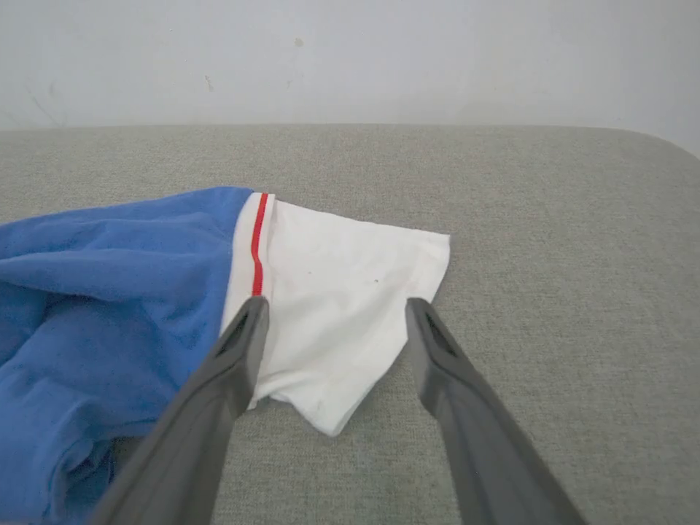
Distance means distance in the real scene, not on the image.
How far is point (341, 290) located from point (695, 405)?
0.185m

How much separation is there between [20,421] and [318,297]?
0.426 feet

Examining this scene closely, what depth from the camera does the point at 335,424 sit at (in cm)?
15.4

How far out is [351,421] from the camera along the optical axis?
16.6cm

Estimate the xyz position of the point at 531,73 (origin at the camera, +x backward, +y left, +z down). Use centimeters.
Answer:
(-46.3, -23.1, -24.2)

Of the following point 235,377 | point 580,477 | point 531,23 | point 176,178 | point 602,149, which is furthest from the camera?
point 531,23

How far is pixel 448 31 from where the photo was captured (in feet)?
1.404

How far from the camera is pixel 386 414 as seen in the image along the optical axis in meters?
0.169

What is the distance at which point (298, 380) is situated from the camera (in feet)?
0.543

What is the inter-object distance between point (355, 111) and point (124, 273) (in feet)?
1.395

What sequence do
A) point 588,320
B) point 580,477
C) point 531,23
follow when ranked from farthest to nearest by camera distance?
1. point 531,23
2. point 588,320
3. point 580,477

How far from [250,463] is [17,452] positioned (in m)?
0.084

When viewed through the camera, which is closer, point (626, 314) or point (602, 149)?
point (626, 314)

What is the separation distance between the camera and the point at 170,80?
0.473 m

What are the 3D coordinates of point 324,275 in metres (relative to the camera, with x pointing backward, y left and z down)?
(-0.211, 0.015, 0.007)

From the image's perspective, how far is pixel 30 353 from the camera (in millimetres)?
140

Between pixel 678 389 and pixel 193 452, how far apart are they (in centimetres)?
22.8

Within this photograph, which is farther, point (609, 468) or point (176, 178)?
point (176, 178)

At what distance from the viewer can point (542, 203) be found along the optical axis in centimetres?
28.0

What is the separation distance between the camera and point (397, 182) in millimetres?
292

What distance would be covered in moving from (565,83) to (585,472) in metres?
0.485

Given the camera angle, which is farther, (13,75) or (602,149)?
(13,75)

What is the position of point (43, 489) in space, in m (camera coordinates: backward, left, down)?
(-0.114, 0.104, 0.077)
